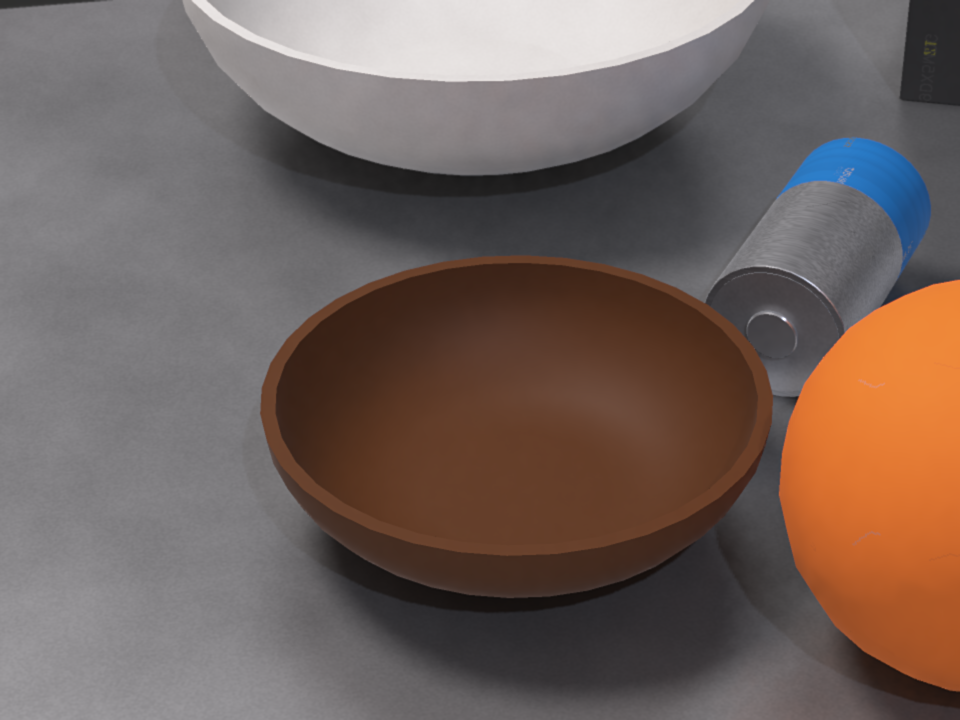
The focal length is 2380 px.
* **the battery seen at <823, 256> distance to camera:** 50.9 centimeters
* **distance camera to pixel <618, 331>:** 51.3 centimeters
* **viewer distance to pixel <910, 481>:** 40.5 centimeters
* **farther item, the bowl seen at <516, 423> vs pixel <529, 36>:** pixel <529, 36>
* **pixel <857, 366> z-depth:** 42.2 centimeters
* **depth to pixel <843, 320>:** 50.4 centimeters
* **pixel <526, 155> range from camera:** 56.5 centimeters
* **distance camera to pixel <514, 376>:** 51.6 centimeters
